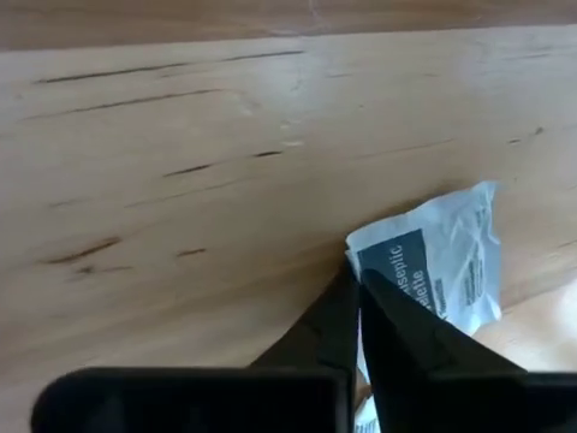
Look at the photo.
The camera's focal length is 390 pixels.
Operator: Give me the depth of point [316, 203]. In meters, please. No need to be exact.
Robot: 0.09 m.
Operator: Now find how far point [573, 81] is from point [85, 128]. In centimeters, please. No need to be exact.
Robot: 13 cm.
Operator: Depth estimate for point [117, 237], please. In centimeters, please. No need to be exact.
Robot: 8 cm.
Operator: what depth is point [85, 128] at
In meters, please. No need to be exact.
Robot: 0.07 m.
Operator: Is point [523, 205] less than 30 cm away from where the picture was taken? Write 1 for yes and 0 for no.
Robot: 1
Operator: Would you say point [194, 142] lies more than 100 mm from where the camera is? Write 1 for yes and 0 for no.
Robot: 0
